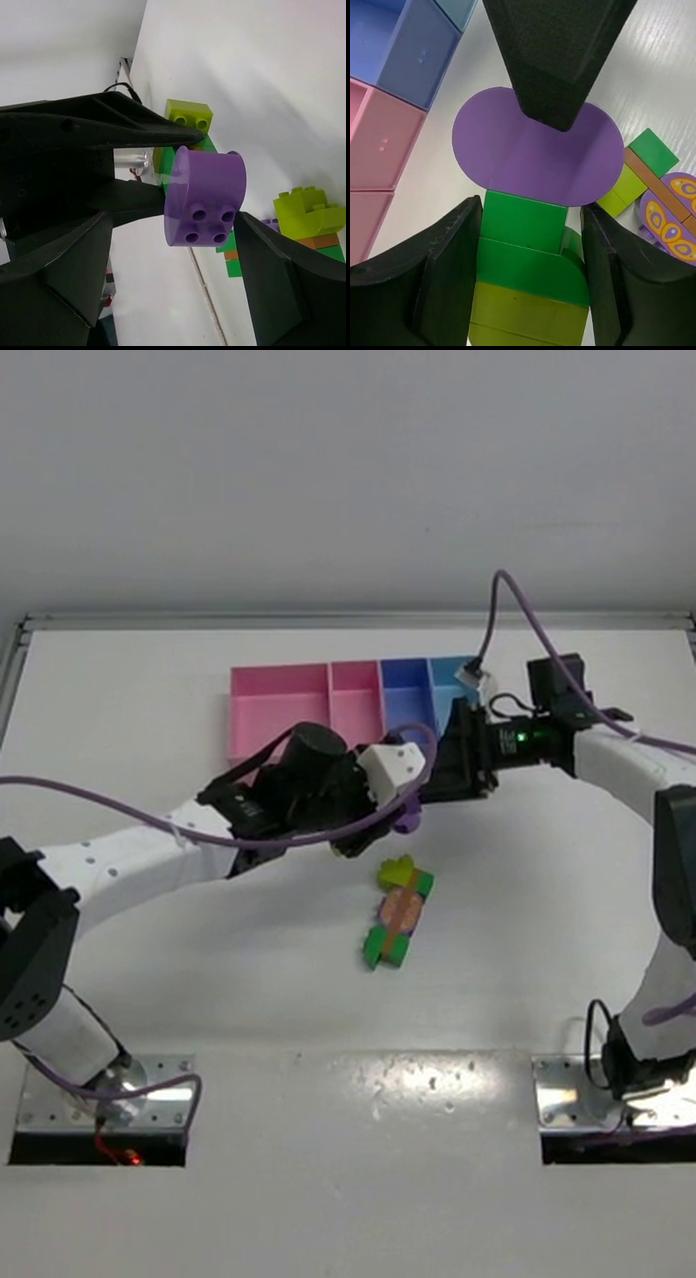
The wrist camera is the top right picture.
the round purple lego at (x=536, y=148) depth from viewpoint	12.2cm
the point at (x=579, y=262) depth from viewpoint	13.1cm
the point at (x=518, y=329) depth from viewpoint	13.4cm
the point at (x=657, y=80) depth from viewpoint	26.2cm
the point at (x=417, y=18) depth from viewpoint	24.1cm
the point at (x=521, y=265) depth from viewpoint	13.0cm
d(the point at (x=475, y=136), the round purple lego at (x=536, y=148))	2.3cm
